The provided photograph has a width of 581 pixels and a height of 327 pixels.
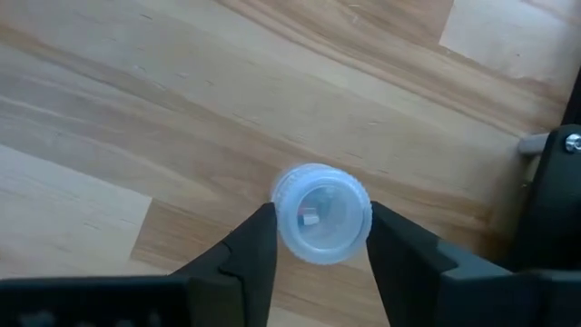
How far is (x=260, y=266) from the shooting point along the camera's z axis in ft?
0.24

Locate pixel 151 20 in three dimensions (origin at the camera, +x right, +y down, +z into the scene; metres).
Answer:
(-0.072, -0.071, 0.145)

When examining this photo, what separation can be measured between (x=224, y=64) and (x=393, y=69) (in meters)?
0.09

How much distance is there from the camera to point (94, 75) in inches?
5.58

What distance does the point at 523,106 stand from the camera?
169mm

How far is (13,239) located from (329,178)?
0.15 meters

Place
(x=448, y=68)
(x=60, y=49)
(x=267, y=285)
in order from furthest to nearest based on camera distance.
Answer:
(x=448, y=68), (x=60, y=49), (x=267, y=285)

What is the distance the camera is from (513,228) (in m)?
0.17

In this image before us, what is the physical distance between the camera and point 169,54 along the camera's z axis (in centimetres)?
14.6

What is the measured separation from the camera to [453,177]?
164mm

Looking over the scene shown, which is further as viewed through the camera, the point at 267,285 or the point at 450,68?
the point at 450,68

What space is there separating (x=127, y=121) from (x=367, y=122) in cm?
12.2

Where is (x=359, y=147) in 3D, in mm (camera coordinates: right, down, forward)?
(33, -9, 158)

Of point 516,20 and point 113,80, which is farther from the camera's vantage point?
point 516,20

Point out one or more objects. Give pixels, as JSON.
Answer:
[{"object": "clear bottle", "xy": [322, 213]}]

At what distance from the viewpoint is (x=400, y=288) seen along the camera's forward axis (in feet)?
0.25

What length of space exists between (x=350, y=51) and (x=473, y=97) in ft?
0.25

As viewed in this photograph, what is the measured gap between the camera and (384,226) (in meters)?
0.09
